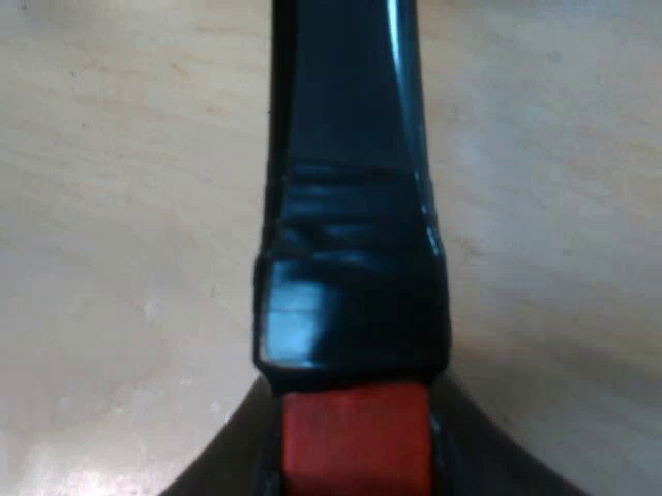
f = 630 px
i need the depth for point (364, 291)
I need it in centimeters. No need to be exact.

9cm

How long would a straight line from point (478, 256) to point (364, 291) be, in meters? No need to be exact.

0.12m

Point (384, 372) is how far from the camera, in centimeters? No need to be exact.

9cm

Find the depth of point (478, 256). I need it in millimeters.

197mm

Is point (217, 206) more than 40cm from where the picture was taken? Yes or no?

no

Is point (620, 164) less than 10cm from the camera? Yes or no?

no

